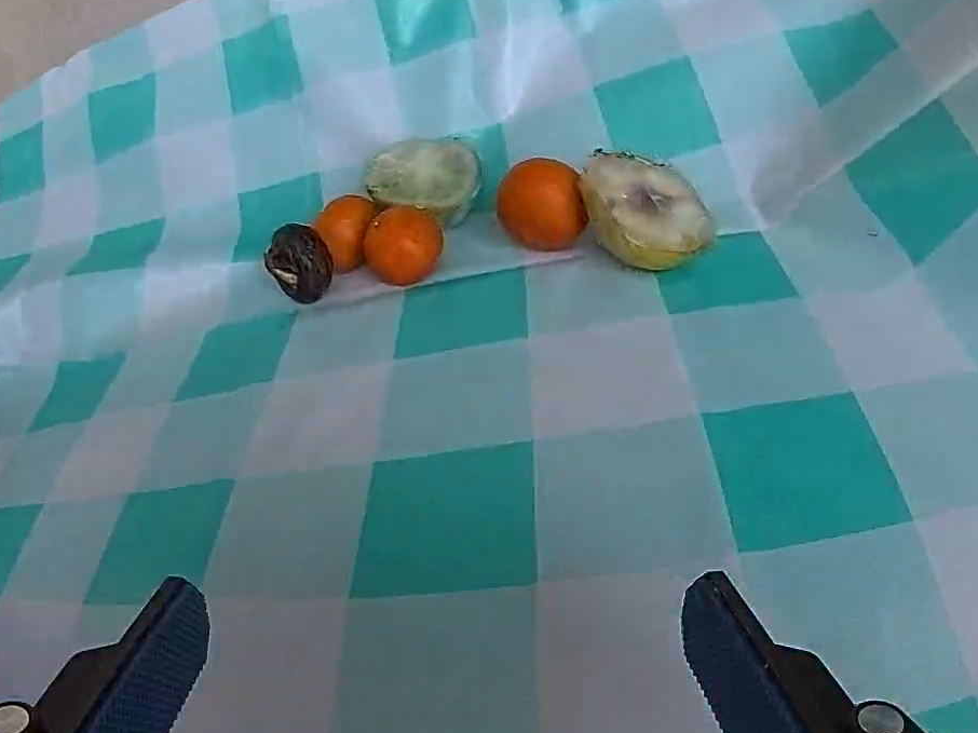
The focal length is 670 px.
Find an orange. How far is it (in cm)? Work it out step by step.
Pixel: (538, 206)
Edges: (529, 158), (550, 250)
Apparent span = √((550 − 529)² + (250 − 158)²) = 94 px
Real span ≈ 4.4 cm
Distance = focal length × real span / apparent span = 670 × 4.4 / 94 = 31.4 cm
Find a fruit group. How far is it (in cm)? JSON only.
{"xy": [651, 220], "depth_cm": 26.1}
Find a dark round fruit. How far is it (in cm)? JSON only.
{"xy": [297, 255], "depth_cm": 31.4}
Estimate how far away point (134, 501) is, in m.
0.26
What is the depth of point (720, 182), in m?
0.30
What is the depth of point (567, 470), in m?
0.21
